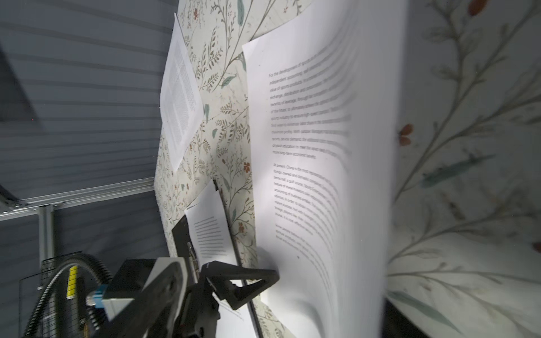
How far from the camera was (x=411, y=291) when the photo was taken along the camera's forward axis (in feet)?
0.378

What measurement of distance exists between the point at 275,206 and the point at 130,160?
77.2cm

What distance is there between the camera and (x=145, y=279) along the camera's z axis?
13.1cm

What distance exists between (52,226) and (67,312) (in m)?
0.315

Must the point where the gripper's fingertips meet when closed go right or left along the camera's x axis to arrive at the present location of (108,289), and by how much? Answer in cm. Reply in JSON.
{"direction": "left", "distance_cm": 9.8}

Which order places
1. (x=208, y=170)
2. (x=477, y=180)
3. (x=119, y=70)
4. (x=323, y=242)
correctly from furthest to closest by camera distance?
1. (x=119, y=70)
2. (x=208, y=170)
3. (x=323, y=242)
4. (x=477, y=180)

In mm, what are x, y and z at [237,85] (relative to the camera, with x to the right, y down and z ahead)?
(-30, -92, 235)

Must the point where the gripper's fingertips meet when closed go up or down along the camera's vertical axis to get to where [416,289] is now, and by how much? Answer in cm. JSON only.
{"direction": "down", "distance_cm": 1.9}

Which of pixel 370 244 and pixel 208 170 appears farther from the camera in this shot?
pixel 208 170

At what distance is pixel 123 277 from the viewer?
0.130 m

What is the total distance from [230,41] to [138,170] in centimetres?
81.4

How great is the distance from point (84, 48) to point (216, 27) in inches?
13.22

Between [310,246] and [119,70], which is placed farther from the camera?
[119,70]

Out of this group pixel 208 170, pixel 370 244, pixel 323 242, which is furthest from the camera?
pixel 208 170

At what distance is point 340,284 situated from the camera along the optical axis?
88 mm

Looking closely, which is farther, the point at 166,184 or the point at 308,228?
the point at 166,184

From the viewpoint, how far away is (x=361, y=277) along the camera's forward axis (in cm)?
14.0

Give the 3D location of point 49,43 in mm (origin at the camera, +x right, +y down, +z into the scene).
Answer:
(-403, -216, 360)

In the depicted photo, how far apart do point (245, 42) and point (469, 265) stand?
243mm

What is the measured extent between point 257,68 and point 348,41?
99mm

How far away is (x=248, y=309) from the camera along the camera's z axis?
285 millimetres

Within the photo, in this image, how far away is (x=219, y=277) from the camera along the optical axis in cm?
21.2

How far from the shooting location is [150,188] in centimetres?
93.7

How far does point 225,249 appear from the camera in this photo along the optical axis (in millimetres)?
324

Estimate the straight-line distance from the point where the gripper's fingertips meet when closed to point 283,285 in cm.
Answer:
14.7

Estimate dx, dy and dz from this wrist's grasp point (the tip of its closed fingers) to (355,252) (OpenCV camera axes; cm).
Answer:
(7.1, 1.1, 4.7)

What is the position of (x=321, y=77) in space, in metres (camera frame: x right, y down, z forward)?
(0.045, -0.062, 0.144)
